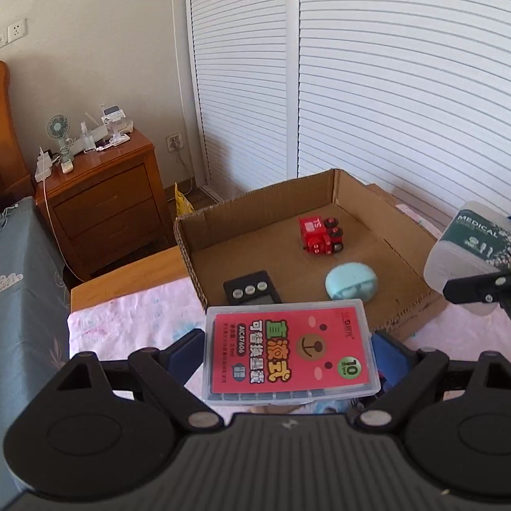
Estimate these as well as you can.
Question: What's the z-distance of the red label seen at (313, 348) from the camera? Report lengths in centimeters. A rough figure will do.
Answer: 14 centimeters

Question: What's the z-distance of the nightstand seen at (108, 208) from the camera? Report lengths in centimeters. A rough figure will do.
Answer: 91 centimeters

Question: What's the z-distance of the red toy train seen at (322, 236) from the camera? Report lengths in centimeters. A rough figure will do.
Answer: 36 centimeters

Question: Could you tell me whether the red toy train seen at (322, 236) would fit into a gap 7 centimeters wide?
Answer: yes

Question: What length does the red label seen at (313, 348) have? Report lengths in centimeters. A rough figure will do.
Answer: 7 centimeters

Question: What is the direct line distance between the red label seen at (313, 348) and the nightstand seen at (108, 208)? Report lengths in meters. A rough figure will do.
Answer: 1.05 meters

